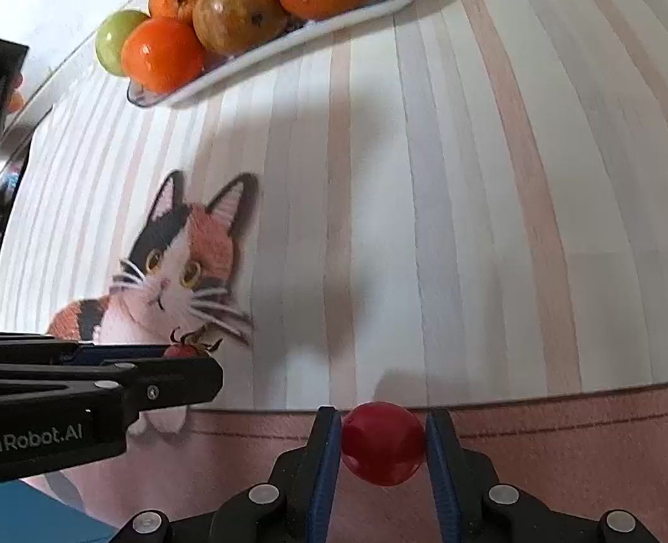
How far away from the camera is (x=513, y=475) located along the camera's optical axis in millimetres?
115

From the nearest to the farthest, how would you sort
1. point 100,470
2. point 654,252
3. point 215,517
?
point 215,517
point 654,252
point 100,470

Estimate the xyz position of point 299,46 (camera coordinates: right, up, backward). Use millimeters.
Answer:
(-27, 153, -235)

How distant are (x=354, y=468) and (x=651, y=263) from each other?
0.446ft

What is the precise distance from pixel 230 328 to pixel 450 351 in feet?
0.345

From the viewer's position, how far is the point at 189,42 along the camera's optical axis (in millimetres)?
224

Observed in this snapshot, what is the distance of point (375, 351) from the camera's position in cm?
15.3

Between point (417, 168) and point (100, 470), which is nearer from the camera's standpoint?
point (417, 168)

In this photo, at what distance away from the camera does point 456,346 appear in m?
0.140

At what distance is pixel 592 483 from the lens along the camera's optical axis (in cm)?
10.2

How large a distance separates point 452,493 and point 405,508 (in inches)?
2.72

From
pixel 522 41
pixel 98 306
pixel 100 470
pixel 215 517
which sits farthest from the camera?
pixel 98 306

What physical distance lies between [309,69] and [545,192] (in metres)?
0.159

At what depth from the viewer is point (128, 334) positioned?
0.221 metres

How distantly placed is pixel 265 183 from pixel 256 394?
0.353 ft

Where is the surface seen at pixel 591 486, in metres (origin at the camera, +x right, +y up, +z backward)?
(0.090, -0.075, -0.101)

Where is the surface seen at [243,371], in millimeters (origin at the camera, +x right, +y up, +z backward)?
(-43, -46, -177)

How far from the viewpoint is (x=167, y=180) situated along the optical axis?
9.77 inches

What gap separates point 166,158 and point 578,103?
256mm

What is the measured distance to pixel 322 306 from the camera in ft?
0.555

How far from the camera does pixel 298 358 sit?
0.167 metres

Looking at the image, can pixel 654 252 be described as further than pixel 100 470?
No

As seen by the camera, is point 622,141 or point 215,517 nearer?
point 215,517
